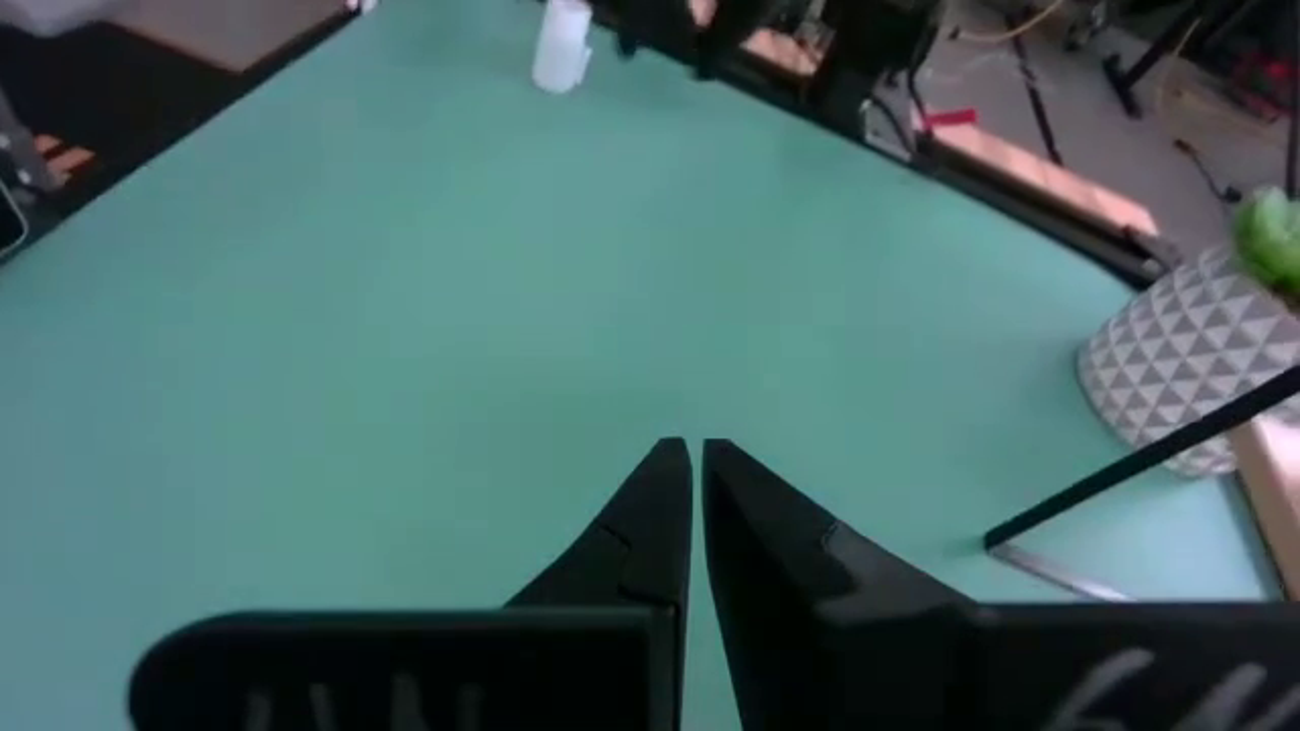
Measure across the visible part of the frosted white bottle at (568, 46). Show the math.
Real size ≈ 3.6 cm
Endpoints: (539, 41), (589, 50)
Apparent size = √((589 - 539)² + (50 - 41)²) = 51 px
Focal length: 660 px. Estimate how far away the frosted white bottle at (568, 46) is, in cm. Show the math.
Depth = focal length · real size / apparent size = 660 · 3.6 / 51 = 46.6 cm
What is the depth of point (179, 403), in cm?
27.3
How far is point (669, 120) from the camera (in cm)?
51.7
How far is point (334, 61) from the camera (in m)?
0.43
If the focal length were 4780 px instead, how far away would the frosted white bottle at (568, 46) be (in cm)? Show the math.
Depth = focal length · real size / apparent size = 4780 · 3.6 / 51 = 337.4 cm
